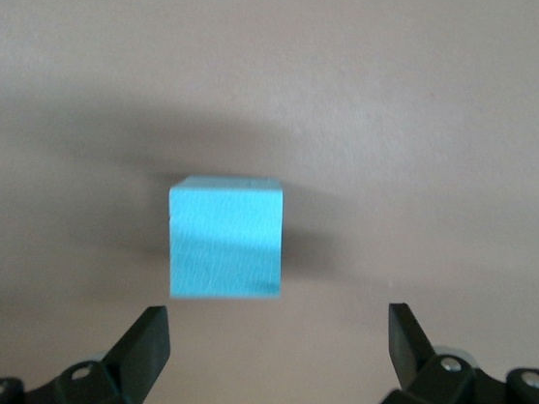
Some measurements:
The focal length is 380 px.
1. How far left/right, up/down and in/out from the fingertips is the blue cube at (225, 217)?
Seen from the gripper's frame, the fingertips reach the blue cube at (225, 217) by moving 30 millimetres to the left, 32 millimetres up and 38 millimetres forward.
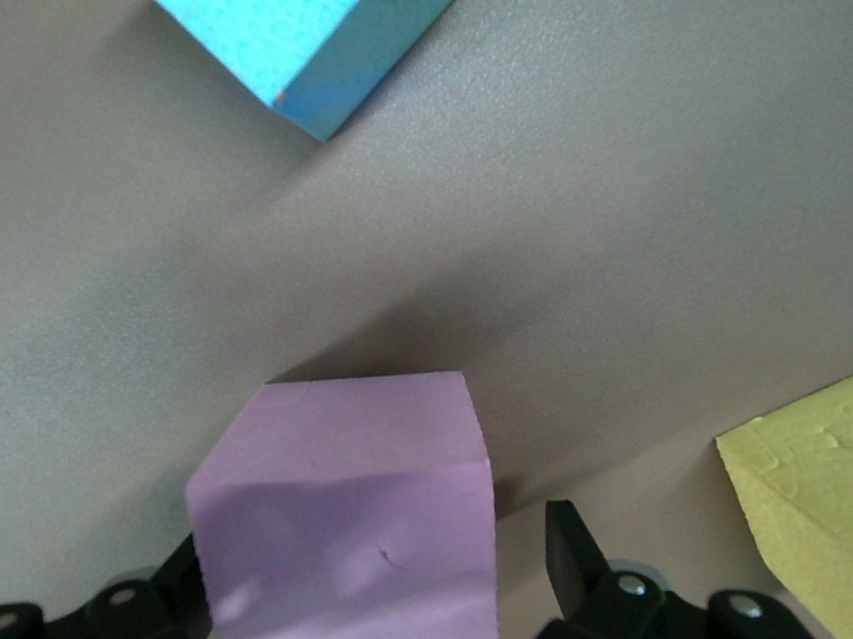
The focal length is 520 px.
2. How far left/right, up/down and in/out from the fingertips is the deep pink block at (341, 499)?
Seen from the gripper's frame, the fingertips reach the deep pink block at (341, 499) by moving 7 millimetres to the left, 30 millimetres up and 57 millimetres back.
